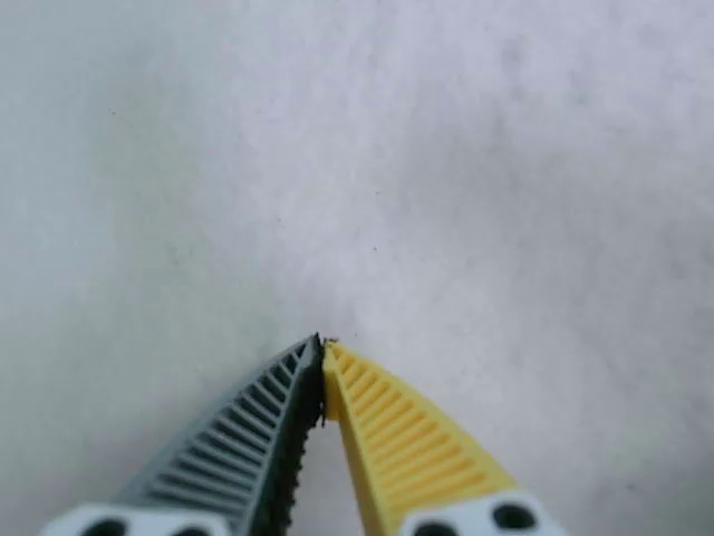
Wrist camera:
[request] At what distance from the camera does the bare white table at <336, 134> appear? Measure in centimetres. Tell me briefly.
[reply] Roughly 16.6 cm from the viewpoint.
[request] Is it more than 40 cm from the camera to the spot at <396, 150>? Return a boolean.
[reply] false
[request] What's the as-the-crow-flies distance from the spot at <256, 40> to the spot at <67, 122>? Measure in centimetres. Tell me briefly.
[reply] Approximately 7.3 cm.
[request] Work out how far the spot at <396, 19> is from the camera's viewpoint. Measure in centimetres. Tell me briefly.
[reply] Roughly 17.2 cm from the viewpoint.
